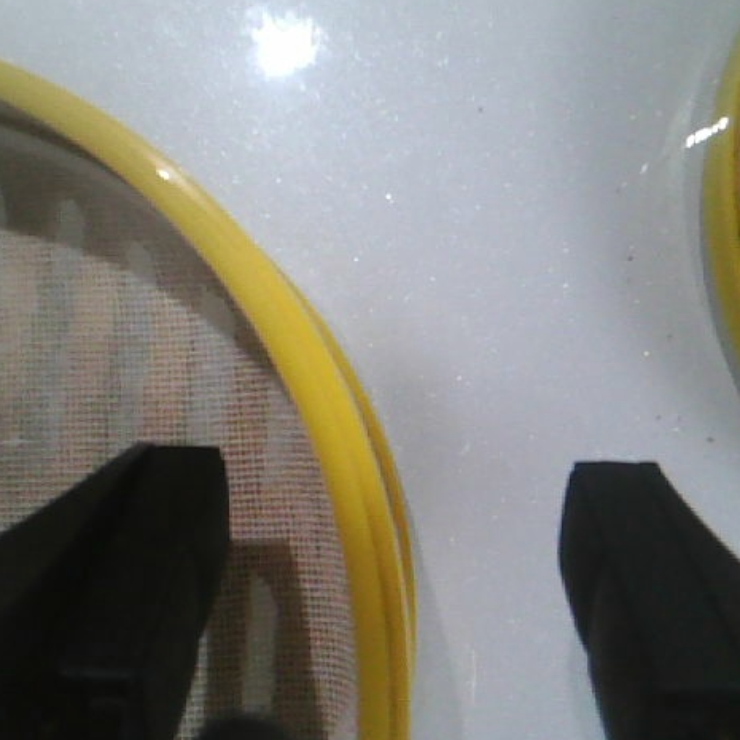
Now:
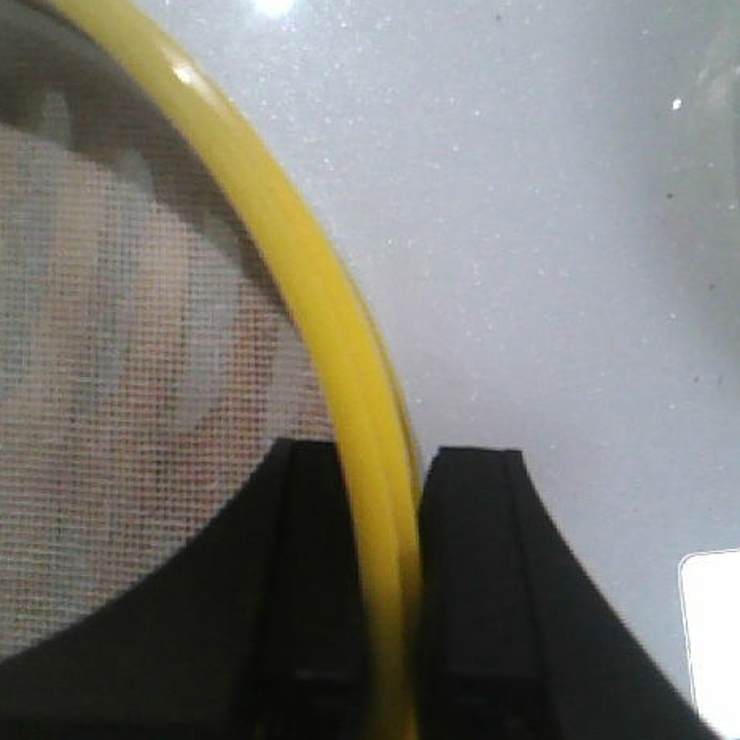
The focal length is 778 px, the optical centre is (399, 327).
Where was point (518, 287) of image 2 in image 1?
[501, 339]
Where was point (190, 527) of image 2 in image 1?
hidden
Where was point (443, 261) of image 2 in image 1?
[436, 317]
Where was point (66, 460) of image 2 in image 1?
hidden
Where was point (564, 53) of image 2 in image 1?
[537, 138]
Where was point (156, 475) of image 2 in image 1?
hidden
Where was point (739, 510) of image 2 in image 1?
hidden
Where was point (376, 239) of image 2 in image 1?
[377, 299]
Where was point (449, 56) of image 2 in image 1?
[438, 142]
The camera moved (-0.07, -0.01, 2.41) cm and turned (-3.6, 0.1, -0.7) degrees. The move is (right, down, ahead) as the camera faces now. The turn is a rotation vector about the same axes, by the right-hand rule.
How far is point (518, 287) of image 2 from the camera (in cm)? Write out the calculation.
In image 1: (501, 339)
Lens distortion: small
Without the rotation = (501, 339) rotated by (3.6, -0.1, 0.7) degrees = (500, 291)
Shift in x = 500 - 518 = -18 px
Pixels from centre = 500 - 399 = 101 px
Depth = (focal length * move right - pixels from centre * move ahead) / shift = (778 * (-0.07) - 101 * 2.41) / (-18) = (-54.46 - 243.41) / (-18) = -297.87 / (-18) = 16.5 cm
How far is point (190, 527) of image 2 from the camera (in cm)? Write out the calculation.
In image 1: hidden, so can't triangulate
Estimated depth ≈ 15.1 cm
